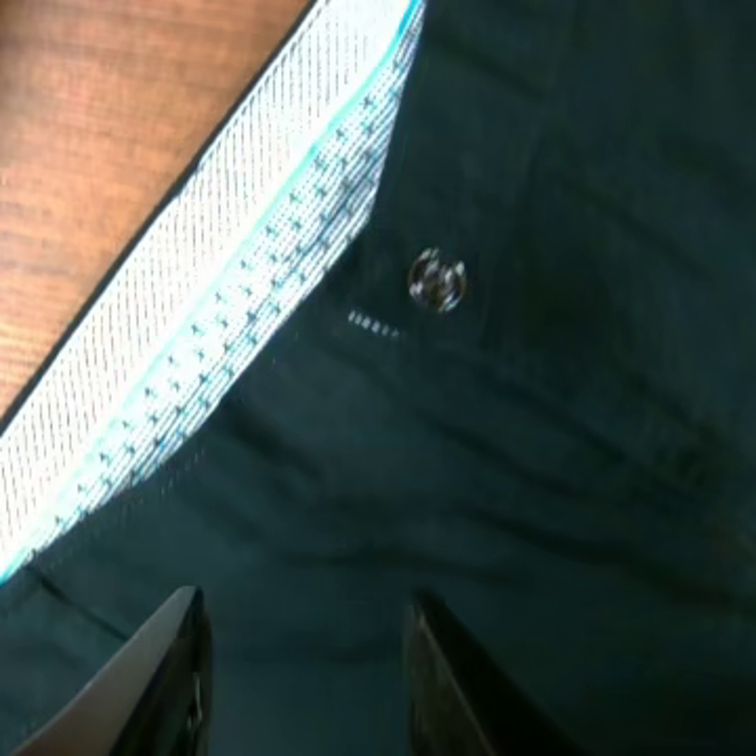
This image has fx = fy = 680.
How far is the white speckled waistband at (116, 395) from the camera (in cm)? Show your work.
True span ~ 3.9 cm
Opposite edges: (57, 351), (181, 444)
Apparent span = sqrt((181 - 57)**2 + (444 - 351)**2) = 155 px
Distance from the camera = focal length * true span / apparent span = 680 * 3.9 / 155 = 17.1 cm
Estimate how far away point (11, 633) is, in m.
0.179
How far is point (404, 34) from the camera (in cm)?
16.8
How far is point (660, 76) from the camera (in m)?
0.182
